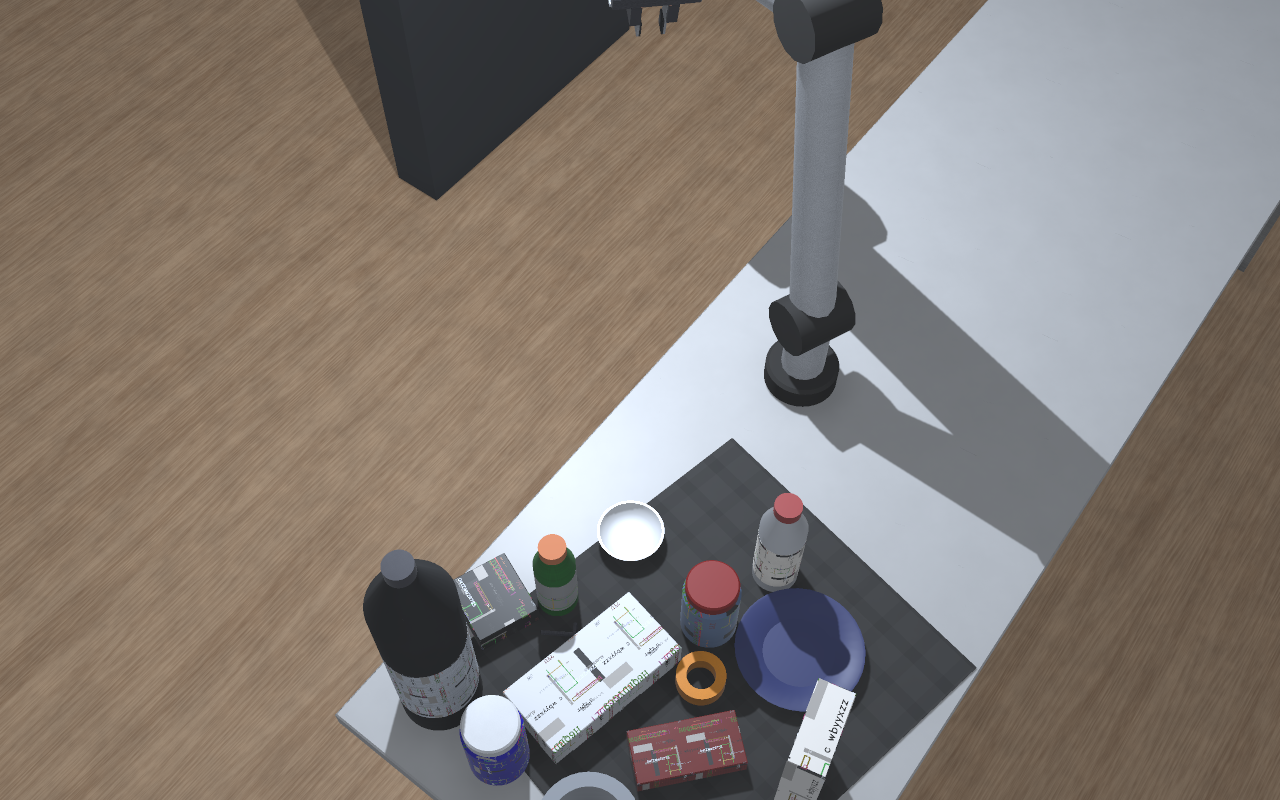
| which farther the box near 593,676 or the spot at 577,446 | The spot at 577,446. |
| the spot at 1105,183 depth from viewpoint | 1.79 metres. |
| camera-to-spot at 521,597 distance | 1.40 metres. |
